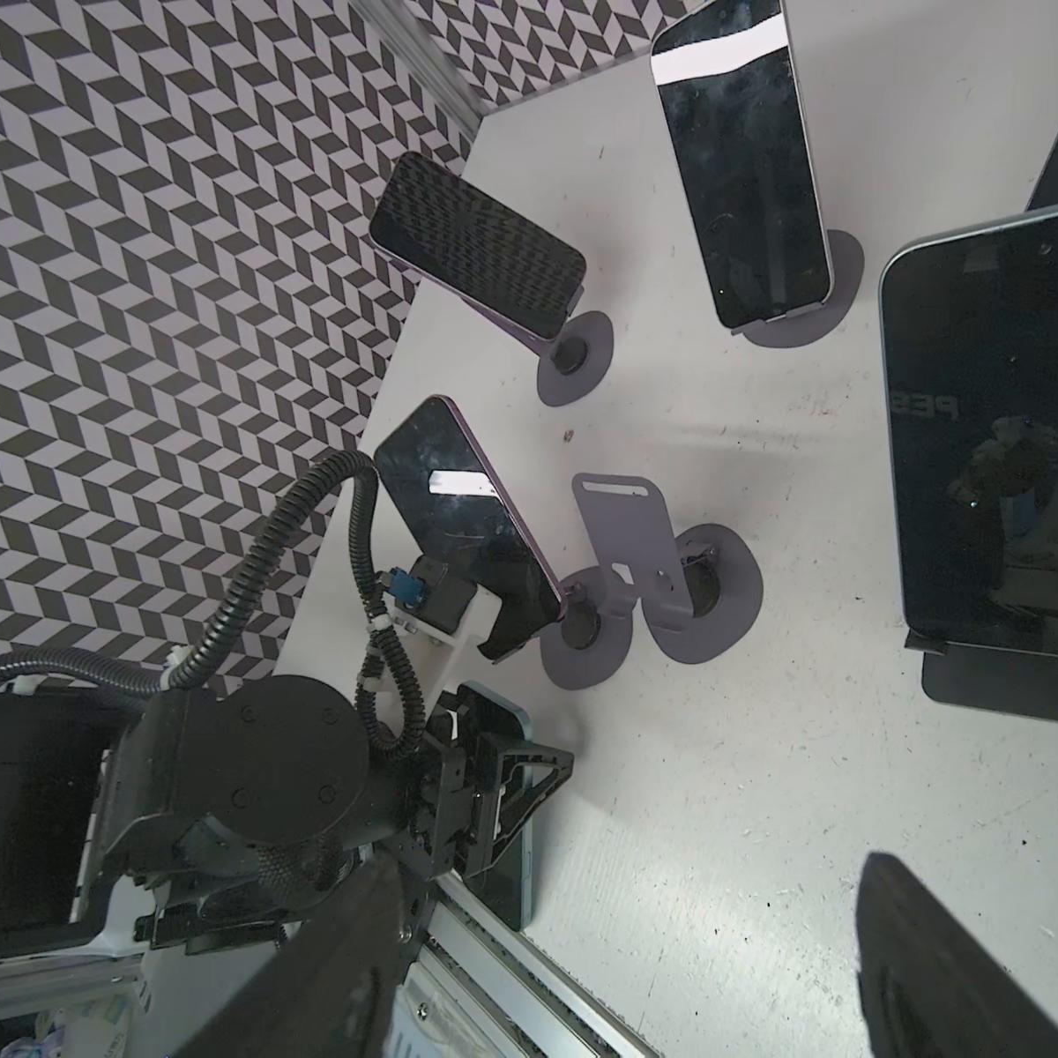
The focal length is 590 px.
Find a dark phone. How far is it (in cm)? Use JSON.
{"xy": [440, 226], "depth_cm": 43.2}
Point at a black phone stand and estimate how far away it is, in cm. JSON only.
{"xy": [1004, 681], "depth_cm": 26.9}
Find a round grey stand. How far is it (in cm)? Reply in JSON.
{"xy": [793, 332], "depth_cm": 38.5}
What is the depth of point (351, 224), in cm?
69.4
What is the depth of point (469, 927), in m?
0.40
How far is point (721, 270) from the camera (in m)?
0.35
